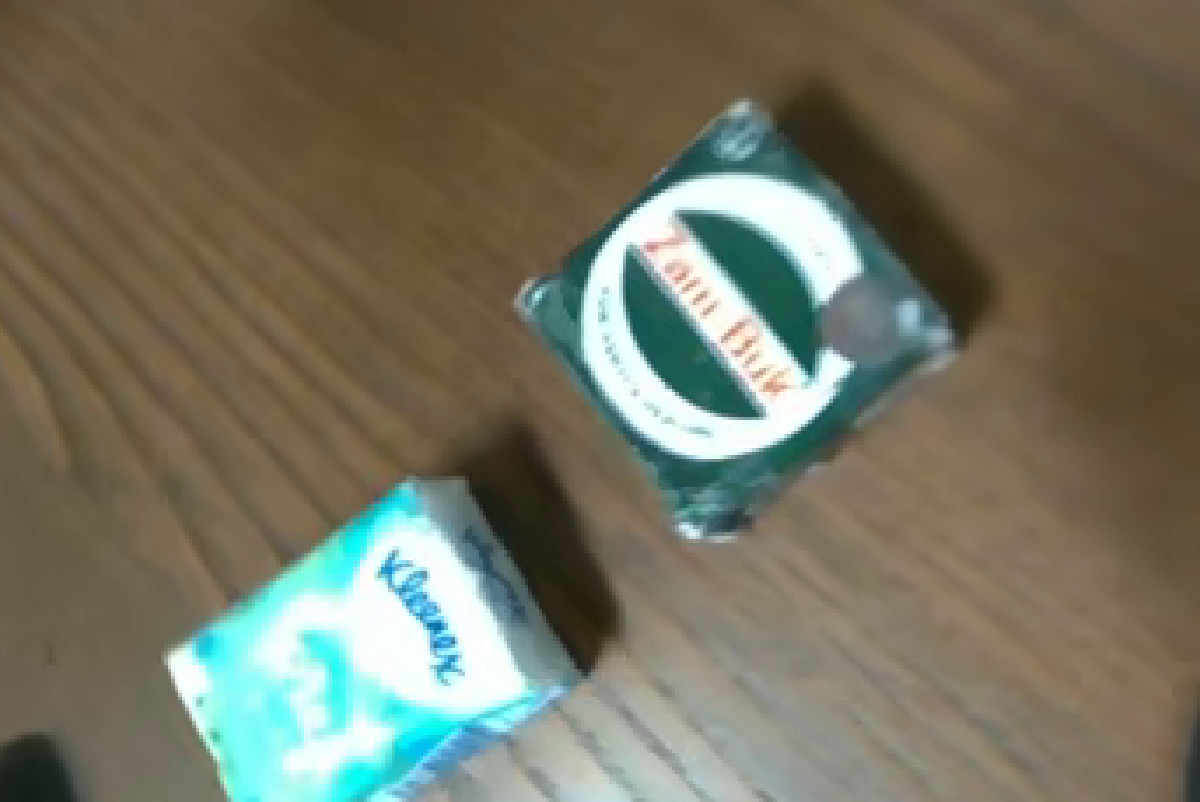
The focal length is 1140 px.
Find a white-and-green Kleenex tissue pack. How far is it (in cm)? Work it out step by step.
Position in the image: (376, 667)
Edge pixels: (217, 766), (515, 570)
Size in pixels = √((515 − 217)² + (766 − 570)²) = 357 px
Physical size ≈ 7.4 cm
Distance from the camera = focal length × physical size ÷ size in pixels = 1140 × 7.4 ÷ 357 = 23.6 cm
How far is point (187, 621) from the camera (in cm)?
28.1
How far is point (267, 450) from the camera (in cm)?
28.1
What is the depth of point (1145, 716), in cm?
20.3
